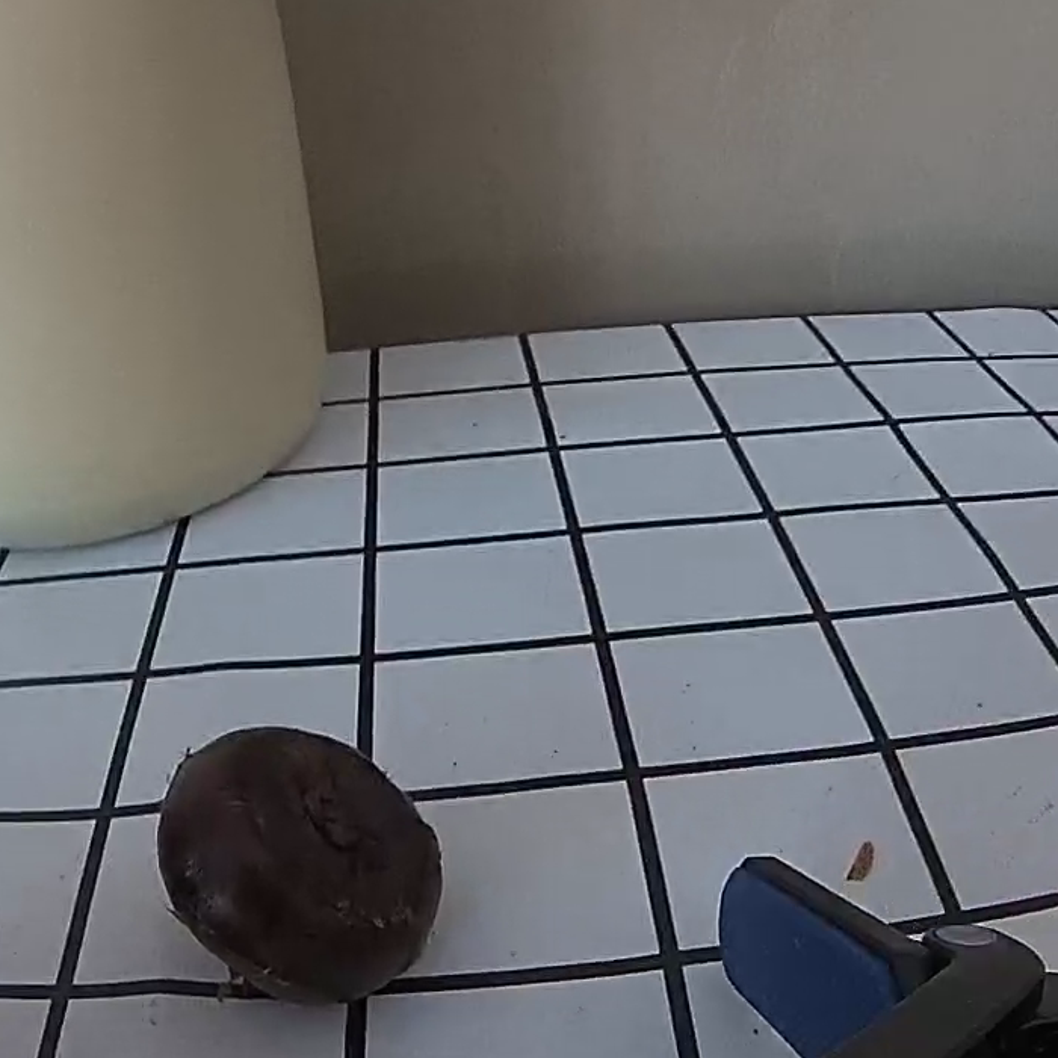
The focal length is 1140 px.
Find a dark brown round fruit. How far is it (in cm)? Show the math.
Position in the image: (301, 866)
Edge pixels: (187, 754), (405, 972)
Size in the image = sqrt((405 - 187)^2 + (972 - 754)^2) = 308 px
Physical size ≈ 4.4 cm
Depth = focal length * physical size / size in the image = 1140 * 4.4 / 308 = 16.3 cm
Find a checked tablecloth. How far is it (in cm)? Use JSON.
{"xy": [815, 579], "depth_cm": 23.3}
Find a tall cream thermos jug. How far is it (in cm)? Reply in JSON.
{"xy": [44, 80], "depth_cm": 21.7}
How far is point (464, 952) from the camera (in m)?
0.167
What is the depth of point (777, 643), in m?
0.217
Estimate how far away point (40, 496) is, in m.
0.265
